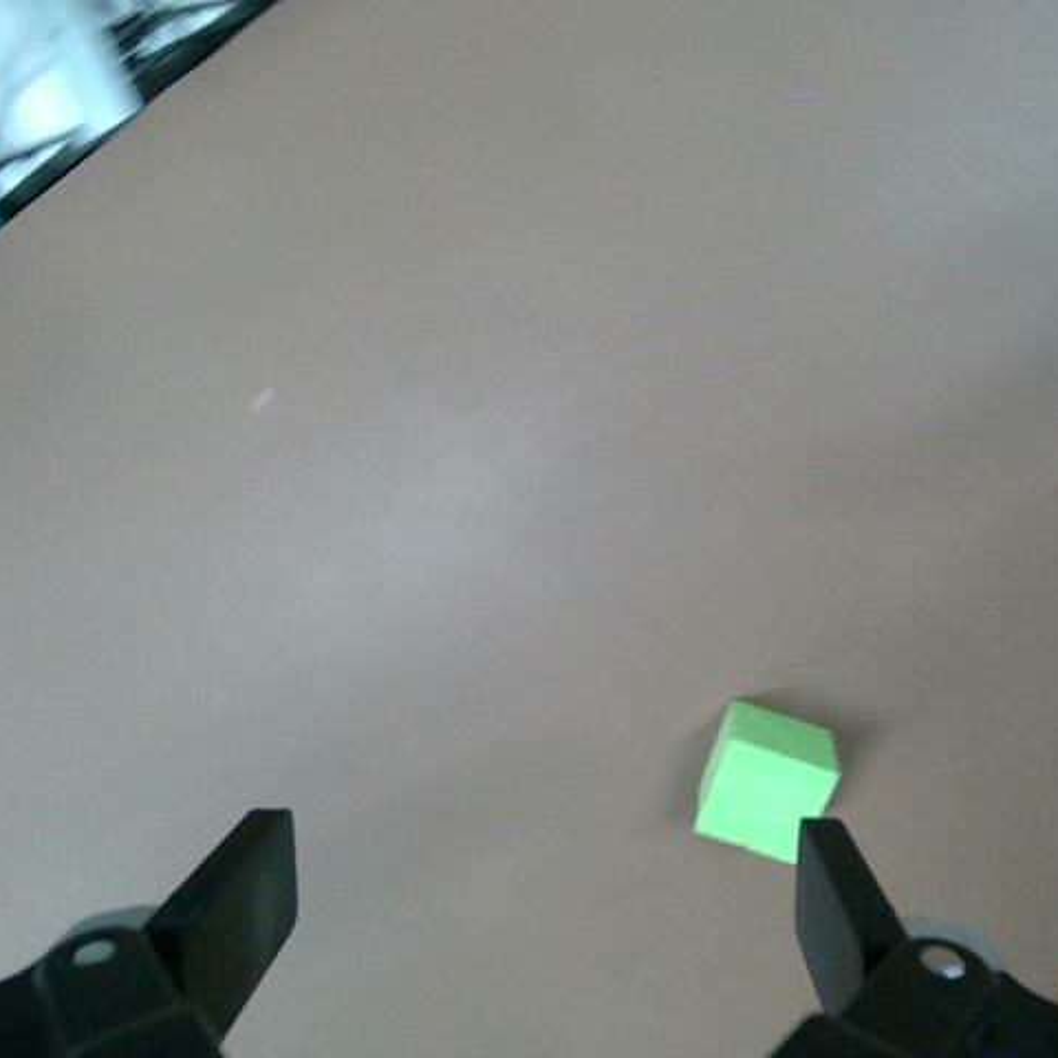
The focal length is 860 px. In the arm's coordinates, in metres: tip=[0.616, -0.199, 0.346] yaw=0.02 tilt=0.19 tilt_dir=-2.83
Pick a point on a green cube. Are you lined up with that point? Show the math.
Green cube: at (765, 776)
Where the gripper would land: (690, 559)
Error right in the picture ≈ 0.044 m
Error up in the picture ≈ -0.109 m
Picture right, in the arm's axes = (cos(yaw), sin(yaw)) = (cos(0.02), sin(0.02)) = (1.000, 0.020)
Picture up, in the arm's axes = (-sin(yaw), cos(yaw)) = (-0.020, 1.000)
Move = error right * picture right + error up * picture up = 0.044 * (1.000, 0.020) + (-0.109) * (-0.020, 1.000) = (0.046, -0.108) m
Goal = tip + move = (0.616, -0.199) + (0.046, -0.108) = (0.662, -0.307) m
Length of the move = sqrt(0.046^2 + (-0.108)^2) = 0.117 m
Lined up (within 0.02 m)? 0.117 >= 0.02, so no
